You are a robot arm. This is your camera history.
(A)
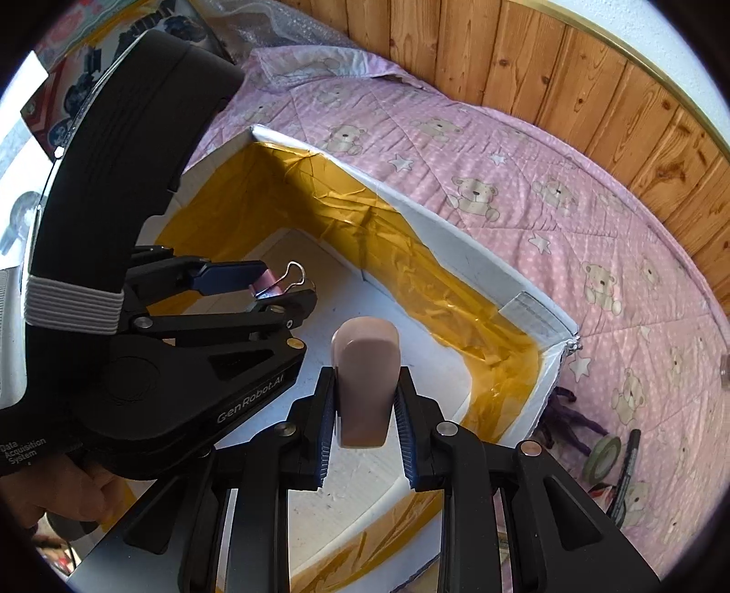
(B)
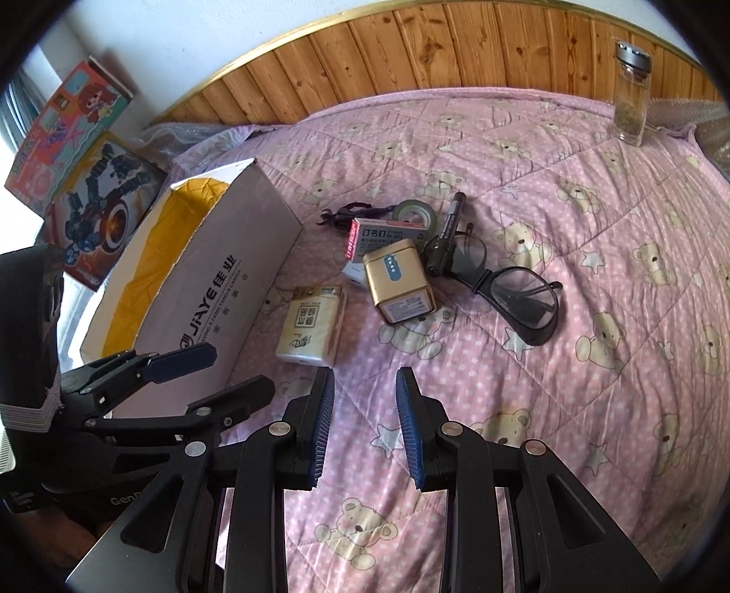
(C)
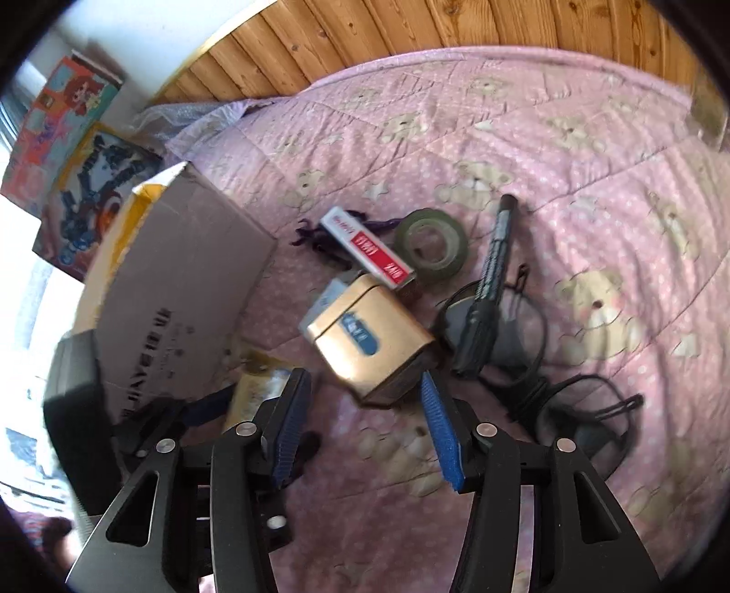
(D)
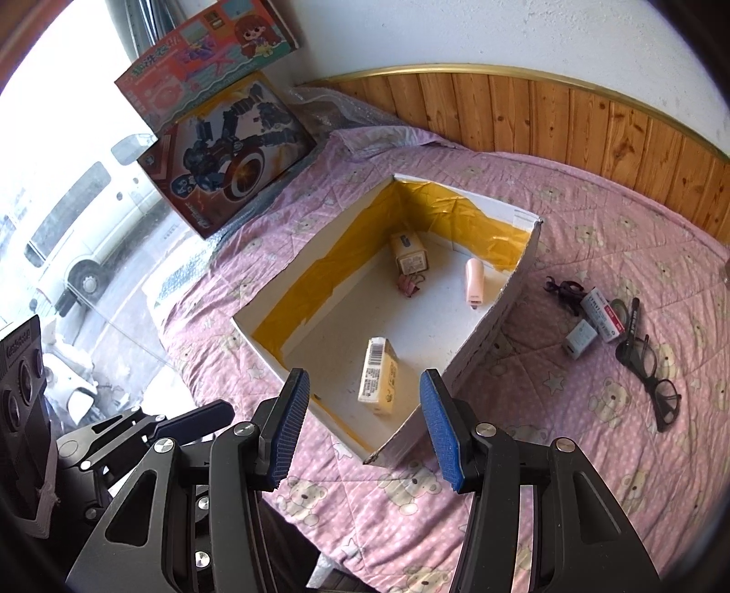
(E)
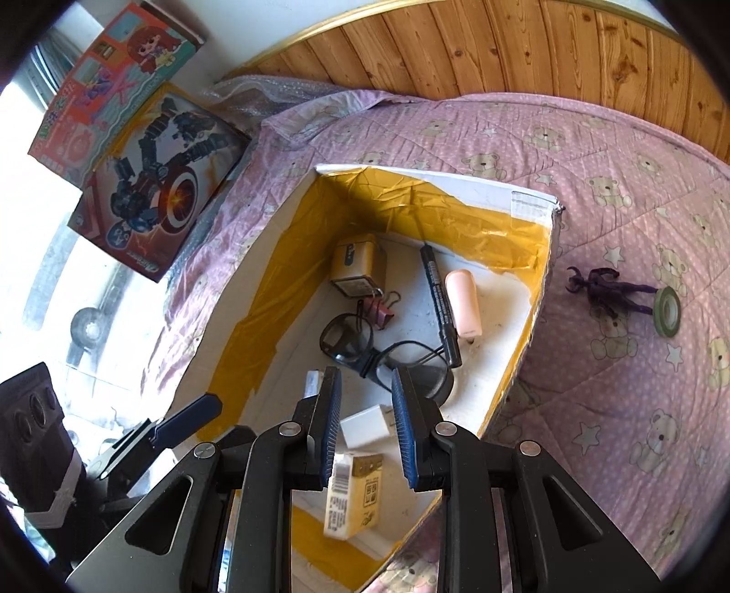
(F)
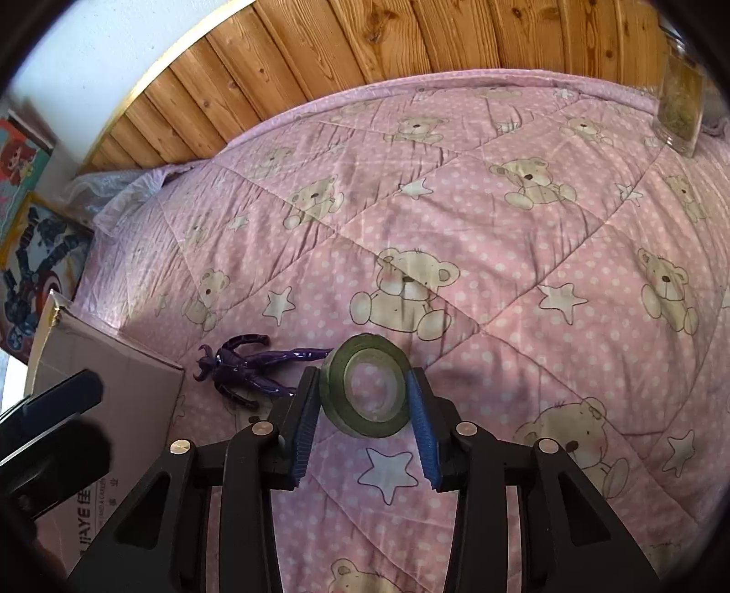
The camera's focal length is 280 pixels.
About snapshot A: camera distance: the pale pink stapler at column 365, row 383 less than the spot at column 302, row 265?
Yes.

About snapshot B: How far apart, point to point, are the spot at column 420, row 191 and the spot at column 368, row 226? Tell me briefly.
13.4cm or so.

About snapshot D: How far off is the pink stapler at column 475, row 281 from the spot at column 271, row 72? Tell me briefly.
Close to 86.3cm.

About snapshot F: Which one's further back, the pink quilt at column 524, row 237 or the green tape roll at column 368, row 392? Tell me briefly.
The pink quilt is more distant.

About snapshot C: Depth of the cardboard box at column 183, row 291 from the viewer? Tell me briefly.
Approximately 18.4cm.

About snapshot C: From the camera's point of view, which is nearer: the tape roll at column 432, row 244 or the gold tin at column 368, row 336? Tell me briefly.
The nearer one is the gold tin.

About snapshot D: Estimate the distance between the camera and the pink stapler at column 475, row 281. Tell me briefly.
Around 34.0cm.

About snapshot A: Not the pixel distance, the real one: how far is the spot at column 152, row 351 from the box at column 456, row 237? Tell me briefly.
Around 11.9cm, point to point.

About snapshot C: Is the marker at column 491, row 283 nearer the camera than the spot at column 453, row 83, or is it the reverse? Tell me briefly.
The marker at column 491, row 283, I think.

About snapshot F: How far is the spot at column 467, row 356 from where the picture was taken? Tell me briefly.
The depth is 12.9cm.

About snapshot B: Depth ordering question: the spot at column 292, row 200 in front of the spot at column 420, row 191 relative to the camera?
No.

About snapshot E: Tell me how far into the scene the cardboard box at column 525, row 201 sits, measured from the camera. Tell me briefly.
Close to 15.3cm.

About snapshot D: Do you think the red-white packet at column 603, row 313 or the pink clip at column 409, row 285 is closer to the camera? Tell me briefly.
The red-white packet.

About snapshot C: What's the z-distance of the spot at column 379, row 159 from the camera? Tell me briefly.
Around 24.8cm.

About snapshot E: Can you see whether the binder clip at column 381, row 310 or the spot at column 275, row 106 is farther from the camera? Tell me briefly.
I'd go with the spot at column 275, row 106.

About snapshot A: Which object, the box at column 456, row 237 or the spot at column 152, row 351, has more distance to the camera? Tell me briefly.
The box at column 456, row 237 is further away.

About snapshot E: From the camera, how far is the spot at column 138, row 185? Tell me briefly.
Depth: 46.9cm.

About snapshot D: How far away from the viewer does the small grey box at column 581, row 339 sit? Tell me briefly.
Depth: 26.3cm.

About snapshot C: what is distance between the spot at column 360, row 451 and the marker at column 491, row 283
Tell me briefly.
roughly 12.1cm

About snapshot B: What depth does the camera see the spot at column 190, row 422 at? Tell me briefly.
9.7cm from the camera.

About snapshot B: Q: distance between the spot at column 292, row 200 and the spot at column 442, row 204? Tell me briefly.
It's about 22.6cm.

